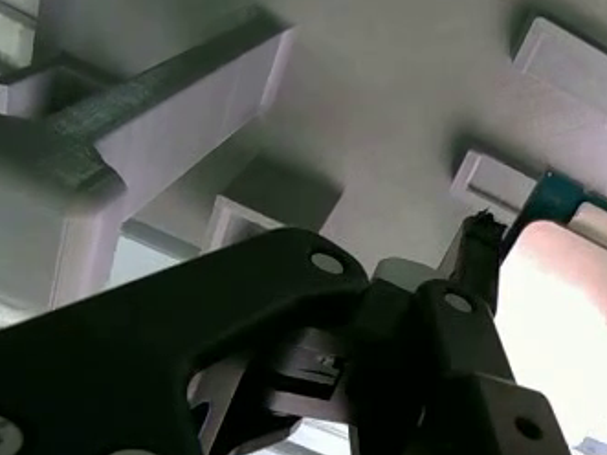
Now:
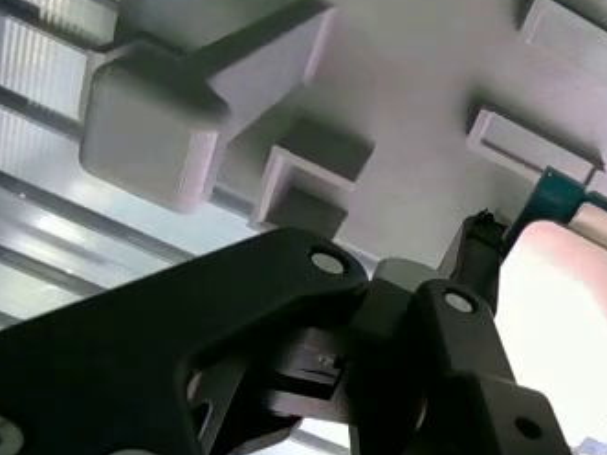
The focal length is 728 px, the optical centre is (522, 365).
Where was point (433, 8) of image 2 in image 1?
[412, 30]
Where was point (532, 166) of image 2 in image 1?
hidden
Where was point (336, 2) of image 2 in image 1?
[297, 22]
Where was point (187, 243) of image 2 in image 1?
hidden
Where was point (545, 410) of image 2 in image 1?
on the gripper
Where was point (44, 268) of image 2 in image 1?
out of view
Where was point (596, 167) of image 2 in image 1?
hidden
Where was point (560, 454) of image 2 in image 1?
on the gripper
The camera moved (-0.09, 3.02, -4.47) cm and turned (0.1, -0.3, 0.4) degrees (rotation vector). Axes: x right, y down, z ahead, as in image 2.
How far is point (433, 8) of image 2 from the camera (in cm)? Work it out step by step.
In image 1: (412, 30)
Lens distortion: small
With the camera's turn undone = (412, 30) rotated by (-0.1, 0.3, -0.4) degrees = (414, 33)
Parallax in y = 33 - 8 = 25 px
Pixels from centre = 33 - 365 = -332 px
Depth = (focal length * move down - pixels from centre * move ahead) / parallax = (728 * 3.02 - (-332) * (-4.47)) / 25 = (2198.56 - 1484.04) / 25 = 714.52 / 25 = 28.6 cm
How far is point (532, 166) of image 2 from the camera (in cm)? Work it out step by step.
In image 1: hidden, so can't triangulate
Depth: about 30.2 cm
